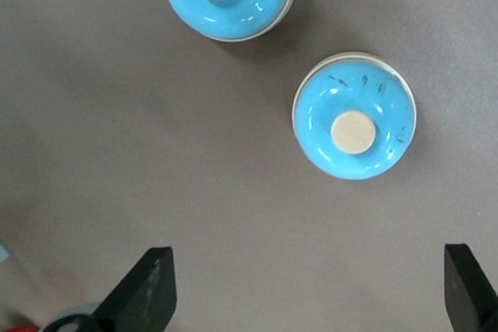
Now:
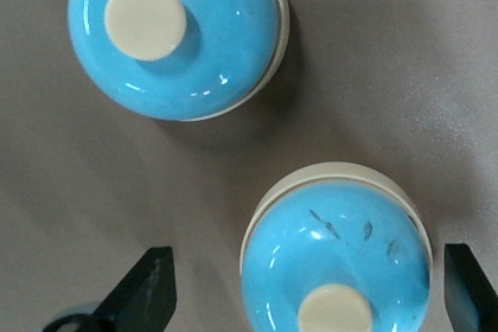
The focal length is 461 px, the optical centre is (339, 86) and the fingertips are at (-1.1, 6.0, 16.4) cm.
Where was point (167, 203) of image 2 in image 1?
[237, 98]
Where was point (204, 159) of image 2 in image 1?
[258, 68]
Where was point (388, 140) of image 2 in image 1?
[372, 32]
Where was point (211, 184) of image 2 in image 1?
[265, 82]
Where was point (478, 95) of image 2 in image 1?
out of view
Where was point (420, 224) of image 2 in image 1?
[399, 76]
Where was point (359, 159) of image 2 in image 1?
[355, 48]
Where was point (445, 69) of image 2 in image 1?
out of view
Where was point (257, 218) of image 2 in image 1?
[299, 92]
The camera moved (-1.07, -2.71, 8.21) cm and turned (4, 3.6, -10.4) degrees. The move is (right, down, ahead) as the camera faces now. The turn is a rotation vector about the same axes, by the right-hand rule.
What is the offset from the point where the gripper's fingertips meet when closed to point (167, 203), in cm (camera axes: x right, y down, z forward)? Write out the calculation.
Same point in image 1: (237, 98)
Lens distortion: small
Corrected for the turn = (237, 98) rotated by (-4, -3.6, 10.4) degrees = (203, 109)
Disparity in y = 109 − 203 = -94 px
Pixels from centre = 109 − 86 = 23 px
Depth = (focal length × move down − pixels from centre × move ahead) / disparity = (461 × (-2.71) − 23 × 8.21) / (-94) = (-1249.31 − 188.83) / (-94) = -1438.14 / (-94) = 15.3 cm
Right of the camera = (x − centre x) × depth / focal length = (167 − 339) × 15.3 / 461 = -5.7 cm
Down from the camera = (y − centre y) × depth / focal length = (203 − 86) × 15.3 / 461 = 3.9 cm
From the fingertips = (right, down, depth) − fingertips = (-5.7, 3.9, 15.3) − (-1.1, 6.0, 16.4) = (-4.6, -2.1, -1.1) cm
Would closing now pinch that exact spot? no
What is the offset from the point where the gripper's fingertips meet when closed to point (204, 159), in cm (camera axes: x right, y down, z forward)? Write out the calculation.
Same point in image 1: (258, 68)
Lens distortion: small
Corrected for the turn = (258, 68) rotated by (-4, -3.6, 10.4) degrees = (230, 83)
Disparity in y = 83 − 159 = -76 px
Pixels from centre = 83 − 86 = -3 px
Depth = (focal length × move down − pixels from centre × move ahead) / disparity = (461 × (-2.71) − (-3) × 8.21) / (-76) = (-1249.31 − (-24.63)) / (-76) = -1224.68 / (-76) = 16.1 cm
Right of the camera = (x − centre x) × depth / focal length = (204 − 339) × 16.1 / 461 = -4.7 cm
Down from the camera = (y − centre y) × depth / focal length = (159 − 86) × 16.1 / 461 = 2.5 cm
From the fingertips = (right, down, depth) − fingertips = (-4.7, 2.5, 16.1) − (-1.1, 6.0, 16.4) = (-3.6, -3.5, -0.3) cm
Would closing now pinch that exact spot? no
